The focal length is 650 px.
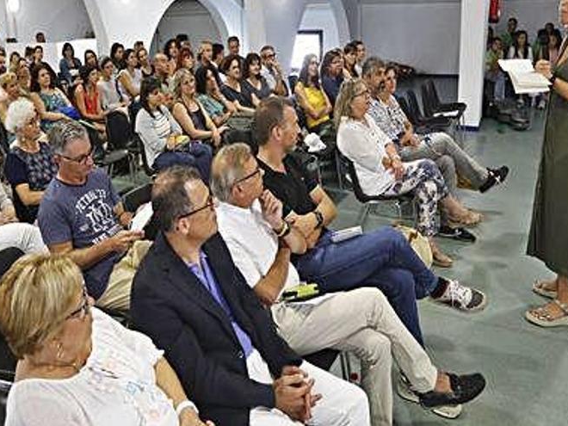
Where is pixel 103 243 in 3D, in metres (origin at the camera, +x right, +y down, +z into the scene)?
(-0.71, 0.12, 2.55)

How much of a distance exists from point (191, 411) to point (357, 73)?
20.5ft

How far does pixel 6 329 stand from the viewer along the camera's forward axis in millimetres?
1326

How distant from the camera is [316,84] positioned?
242 inches

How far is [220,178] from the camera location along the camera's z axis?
7.30 feet

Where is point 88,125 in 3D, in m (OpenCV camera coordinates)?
(-1.69, -0.76, 5.61)

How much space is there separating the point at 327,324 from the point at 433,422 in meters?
0.61

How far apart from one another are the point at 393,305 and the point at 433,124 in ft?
13.2

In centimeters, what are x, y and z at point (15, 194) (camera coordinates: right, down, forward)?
(-141, -10, 344)

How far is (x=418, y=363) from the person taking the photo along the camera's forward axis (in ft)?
7.37

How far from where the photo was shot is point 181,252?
1.82 meters

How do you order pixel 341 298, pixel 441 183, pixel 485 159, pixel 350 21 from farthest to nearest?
pixel 350 21 → pixel 485 159 → pixel 441 183 → pixel 341 298

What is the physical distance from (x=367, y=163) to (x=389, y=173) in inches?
5.9

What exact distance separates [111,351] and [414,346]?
3.71ft

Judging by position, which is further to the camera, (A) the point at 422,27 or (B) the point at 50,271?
(A) the point at 422,27

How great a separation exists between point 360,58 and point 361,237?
5812mm

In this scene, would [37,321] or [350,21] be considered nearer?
[37,321]

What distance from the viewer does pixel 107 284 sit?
8.61 ft

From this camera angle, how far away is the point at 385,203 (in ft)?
15.3

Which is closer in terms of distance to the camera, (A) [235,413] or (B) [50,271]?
(B) [50,271]

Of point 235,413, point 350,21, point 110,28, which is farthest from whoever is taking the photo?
point 350,21

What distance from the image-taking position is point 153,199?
1.86 m

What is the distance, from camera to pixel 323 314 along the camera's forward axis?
85.3 inches
